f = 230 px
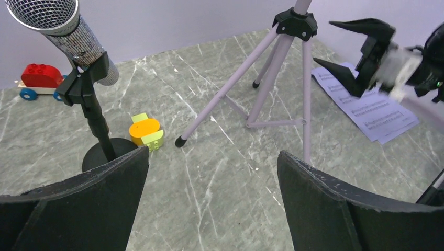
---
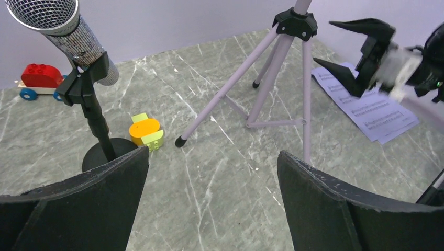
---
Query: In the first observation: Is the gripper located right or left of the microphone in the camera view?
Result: right
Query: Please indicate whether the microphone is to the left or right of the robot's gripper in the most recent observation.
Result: left
